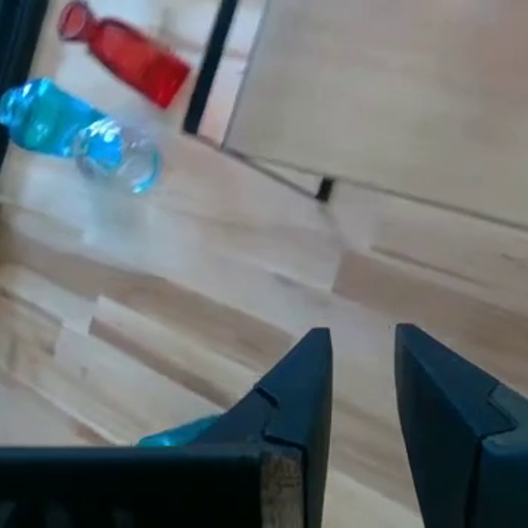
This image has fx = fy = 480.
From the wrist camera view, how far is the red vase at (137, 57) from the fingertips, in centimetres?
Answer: 43
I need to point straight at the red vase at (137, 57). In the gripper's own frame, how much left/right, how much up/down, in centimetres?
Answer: left 18 and up 8
